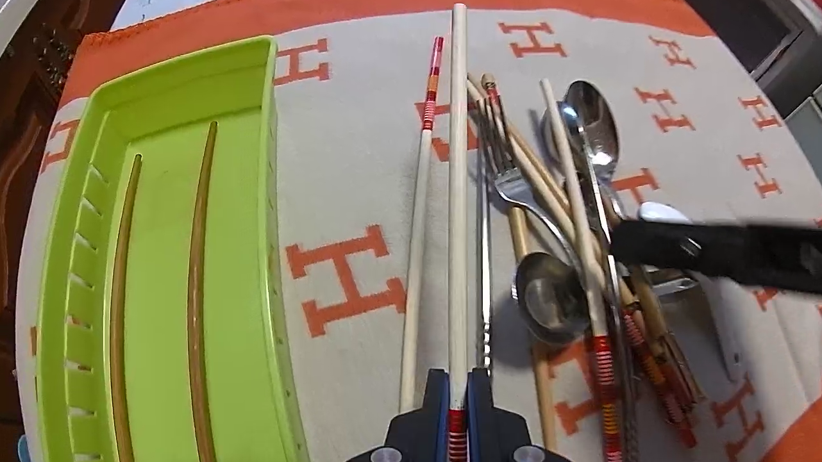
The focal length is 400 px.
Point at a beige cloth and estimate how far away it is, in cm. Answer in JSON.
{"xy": [354, 177], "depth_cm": 19.1}
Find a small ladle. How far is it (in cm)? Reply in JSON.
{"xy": [550, 293], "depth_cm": 17.0}
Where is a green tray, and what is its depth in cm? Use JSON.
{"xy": [181, 68], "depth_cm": 15.1}
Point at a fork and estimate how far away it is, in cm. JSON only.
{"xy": [502, 165], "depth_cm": 20.4}
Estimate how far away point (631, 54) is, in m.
0.285
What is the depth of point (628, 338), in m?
0.179
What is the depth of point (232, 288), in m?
0.159
